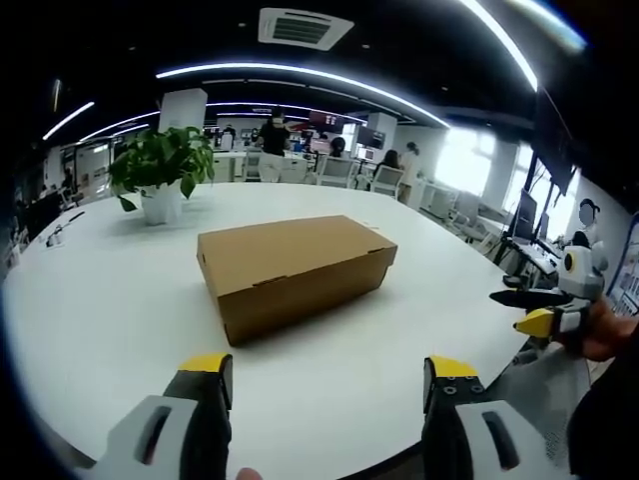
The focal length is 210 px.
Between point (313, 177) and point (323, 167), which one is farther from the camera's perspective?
point (313, 177)

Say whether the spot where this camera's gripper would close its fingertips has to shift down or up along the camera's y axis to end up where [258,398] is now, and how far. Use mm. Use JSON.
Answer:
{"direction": "down", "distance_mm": 99}

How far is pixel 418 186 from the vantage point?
3.609 m

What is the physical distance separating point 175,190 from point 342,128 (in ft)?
10.286

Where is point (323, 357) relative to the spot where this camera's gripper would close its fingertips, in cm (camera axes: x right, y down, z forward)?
(-0.4, 7.4, 12.6)

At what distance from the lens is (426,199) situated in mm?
4235

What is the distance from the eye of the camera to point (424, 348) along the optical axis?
28.1cm

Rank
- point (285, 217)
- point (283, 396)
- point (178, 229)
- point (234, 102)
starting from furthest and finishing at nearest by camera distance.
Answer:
point (234, 102)
point (285, 217)
point (178, 229)
point (283, 396)

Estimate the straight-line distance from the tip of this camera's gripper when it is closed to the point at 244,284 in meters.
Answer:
0.123

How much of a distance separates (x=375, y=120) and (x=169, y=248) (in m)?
5.955

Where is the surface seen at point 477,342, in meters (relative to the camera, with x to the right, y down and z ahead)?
(0.275, 0.151, 0.295)

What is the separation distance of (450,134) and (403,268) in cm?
525.3

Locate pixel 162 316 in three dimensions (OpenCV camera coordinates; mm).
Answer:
(-252, 85, 236)

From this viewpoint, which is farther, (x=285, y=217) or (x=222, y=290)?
(x=285, y=217)

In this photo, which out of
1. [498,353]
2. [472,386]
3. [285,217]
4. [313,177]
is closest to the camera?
[472,386]

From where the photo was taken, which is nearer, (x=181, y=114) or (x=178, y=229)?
(x=178, y=229)

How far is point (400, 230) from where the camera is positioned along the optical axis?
73.0 cm

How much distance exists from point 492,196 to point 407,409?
4.697m

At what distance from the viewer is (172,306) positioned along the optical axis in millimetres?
259

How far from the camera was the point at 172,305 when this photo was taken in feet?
0.855

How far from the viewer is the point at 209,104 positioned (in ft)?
13.090

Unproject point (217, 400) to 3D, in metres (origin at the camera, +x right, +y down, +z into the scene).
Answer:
(-0.044, 0.056, 0.061)

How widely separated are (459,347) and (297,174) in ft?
10.138

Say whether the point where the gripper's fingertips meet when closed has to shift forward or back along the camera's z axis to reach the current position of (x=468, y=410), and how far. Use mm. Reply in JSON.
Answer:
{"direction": "back", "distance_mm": 74}

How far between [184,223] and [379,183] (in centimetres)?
286.9

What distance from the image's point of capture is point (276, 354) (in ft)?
0.789

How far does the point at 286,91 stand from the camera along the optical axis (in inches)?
159.50
